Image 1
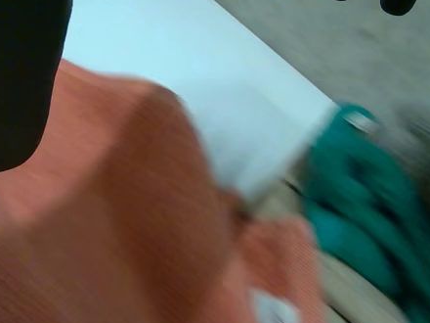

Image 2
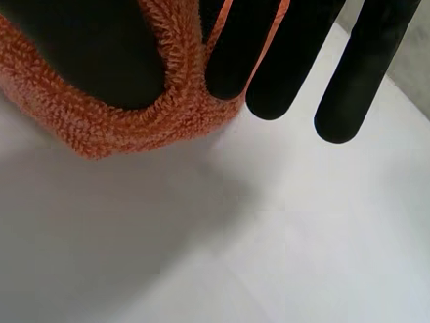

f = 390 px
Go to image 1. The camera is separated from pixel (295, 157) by 48.7 cm.
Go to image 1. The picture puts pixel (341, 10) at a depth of 54.9 cm.
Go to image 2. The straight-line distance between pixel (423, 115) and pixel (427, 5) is 16.5 cm.
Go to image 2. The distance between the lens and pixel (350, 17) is 61.7 cm.
